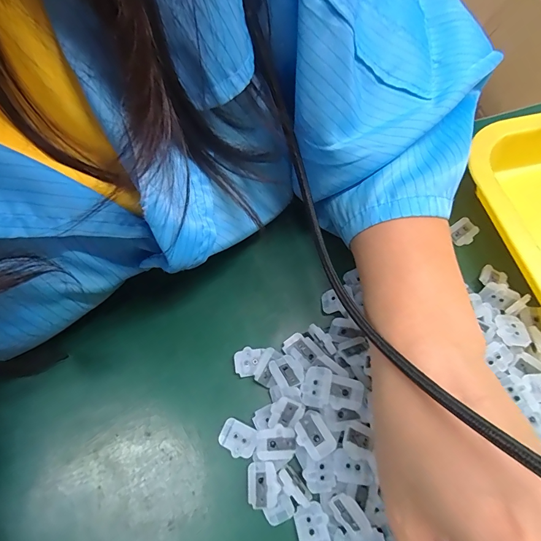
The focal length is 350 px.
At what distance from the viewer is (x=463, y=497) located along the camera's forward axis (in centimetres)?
11.8

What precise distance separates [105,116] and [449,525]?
20.6cm

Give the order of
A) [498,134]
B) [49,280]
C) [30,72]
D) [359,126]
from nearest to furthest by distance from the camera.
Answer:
1. [30,72]
2. [49,280]
3. [359,126]
4. [498,134]

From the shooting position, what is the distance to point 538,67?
80.4cm

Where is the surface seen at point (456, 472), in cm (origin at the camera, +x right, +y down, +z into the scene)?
(6.5, 7.1, 12.3)

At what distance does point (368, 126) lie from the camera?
0.195m

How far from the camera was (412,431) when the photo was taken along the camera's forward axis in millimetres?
138

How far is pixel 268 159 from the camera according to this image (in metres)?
0.214

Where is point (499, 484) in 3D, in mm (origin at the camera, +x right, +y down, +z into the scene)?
(76, 71, 117)

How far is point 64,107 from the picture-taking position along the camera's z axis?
15.3 cm

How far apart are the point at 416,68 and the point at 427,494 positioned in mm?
216

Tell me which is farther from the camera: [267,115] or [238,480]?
[238,480]

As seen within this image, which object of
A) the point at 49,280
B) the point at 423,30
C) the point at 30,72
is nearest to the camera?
the point at 30,72

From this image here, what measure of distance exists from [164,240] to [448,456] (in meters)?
0.144

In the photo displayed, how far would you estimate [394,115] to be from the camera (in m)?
0.199

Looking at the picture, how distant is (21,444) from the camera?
0.708 ft

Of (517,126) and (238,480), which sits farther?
(517,126)

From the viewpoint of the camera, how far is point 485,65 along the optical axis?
213 millimetres

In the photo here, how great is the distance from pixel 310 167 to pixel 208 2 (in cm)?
9.4

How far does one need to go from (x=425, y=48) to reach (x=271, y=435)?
0.804 ft

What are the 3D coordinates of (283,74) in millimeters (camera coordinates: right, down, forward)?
(7, -102, 184)

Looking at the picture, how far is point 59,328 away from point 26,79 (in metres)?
0.125
